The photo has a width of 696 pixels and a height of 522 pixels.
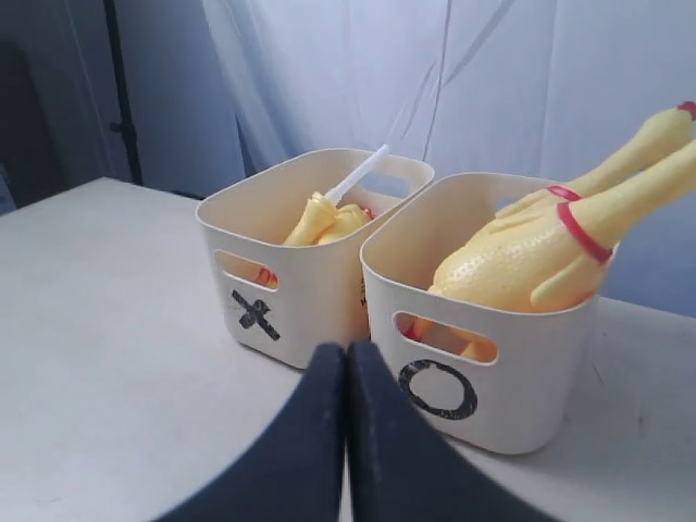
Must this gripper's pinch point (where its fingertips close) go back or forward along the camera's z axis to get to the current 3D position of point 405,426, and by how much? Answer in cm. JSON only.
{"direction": "back", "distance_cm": 3.9}

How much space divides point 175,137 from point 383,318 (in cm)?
95.9

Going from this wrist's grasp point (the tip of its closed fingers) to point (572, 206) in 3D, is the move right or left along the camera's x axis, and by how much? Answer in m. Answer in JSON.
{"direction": "right", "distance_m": 0.153}

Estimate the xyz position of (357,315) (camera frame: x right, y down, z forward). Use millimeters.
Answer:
(11, 73, 506)

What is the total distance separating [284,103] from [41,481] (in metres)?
0.710

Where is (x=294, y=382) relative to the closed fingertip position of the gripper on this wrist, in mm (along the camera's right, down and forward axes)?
(-49, 106, 392)

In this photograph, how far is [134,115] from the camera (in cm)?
129.0

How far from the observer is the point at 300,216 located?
65.3 cm

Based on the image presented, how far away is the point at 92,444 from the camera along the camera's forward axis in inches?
18.08

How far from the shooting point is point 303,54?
0.897 metres

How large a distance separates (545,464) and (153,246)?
1.942 ft

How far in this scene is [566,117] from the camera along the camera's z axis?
679mm

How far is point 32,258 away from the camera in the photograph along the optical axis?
77.5 cm

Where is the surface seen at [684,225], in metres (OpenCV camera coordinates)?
(0.406, -0.015, 0.649)

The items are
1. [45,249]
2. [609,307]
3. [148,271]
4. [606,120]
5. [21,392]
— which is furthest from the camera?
[45,249]

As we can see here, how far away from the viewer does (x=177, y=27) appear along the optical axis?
106.8 cm

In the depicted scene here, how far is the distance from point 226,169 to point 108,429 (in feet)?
2.501

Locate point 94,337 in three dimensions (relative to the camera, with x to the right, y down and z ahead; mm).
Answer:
(-278, 110, 595)

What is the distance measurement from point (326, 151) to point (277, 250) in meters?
0.266

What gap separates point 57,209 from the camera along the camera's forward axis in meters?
0.935

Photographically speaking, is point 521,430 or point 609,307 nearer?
point 521,430

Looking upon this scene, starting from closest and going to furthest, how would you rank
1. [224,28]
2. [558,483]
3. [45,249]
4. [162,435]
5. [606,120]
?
[558,483]
[162,435]
[606,120]
[45,249]
[224,28]

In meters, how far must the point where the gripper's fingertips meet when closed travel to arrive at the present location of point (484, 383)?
0.297

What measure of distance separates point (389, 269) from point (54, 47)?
1186 mm

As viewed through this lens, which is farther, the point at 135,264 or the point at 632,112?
the point at 135,264

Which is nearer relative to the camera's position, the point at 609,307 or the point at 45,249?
the point at 609,307

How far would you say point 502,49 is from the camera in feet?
2.265
